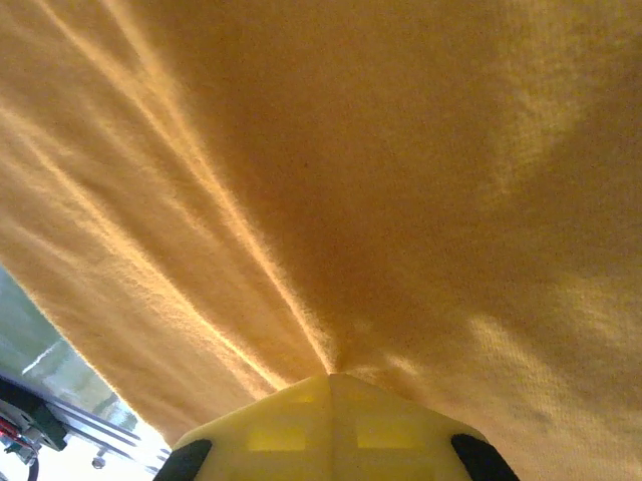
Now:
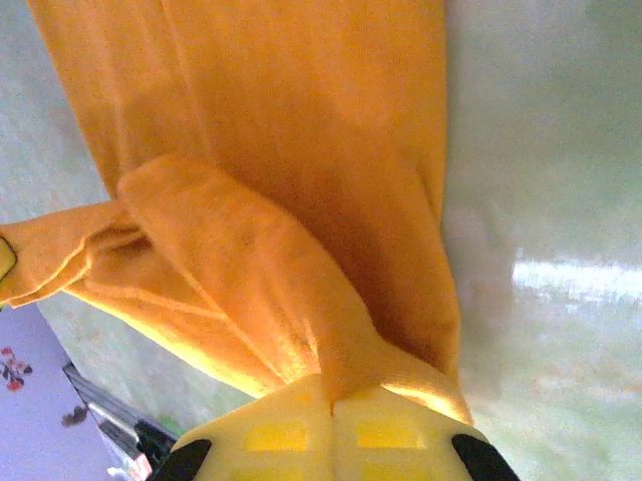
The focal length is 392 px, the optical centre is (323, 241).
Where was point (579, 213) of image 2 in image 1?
out of view
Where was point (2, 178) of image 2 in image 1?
out of view
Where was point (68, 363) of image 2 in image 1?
out of view
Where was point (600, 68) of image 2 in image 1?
out of view
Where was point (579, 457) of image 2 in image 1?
out of view
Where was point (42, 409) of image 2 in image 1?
out of view
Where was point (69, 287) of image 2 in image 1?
out of view
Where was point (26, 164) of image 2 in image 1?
out of view
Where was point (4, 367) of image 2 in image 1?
out of view
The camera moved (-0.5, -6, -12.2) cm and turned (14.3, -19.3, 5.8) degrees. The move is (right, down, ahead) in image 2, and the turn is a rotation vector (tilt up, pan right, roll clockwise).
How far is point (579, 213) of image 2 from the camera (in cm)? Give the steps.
Match in image 1: out of view, so can't triangulate
Depth ≈ 10.9 cm
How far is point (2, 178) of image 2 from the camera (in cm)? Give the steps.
Match in image 1: out of view, so can't triangulate
Depth ≈ 36.8 cm
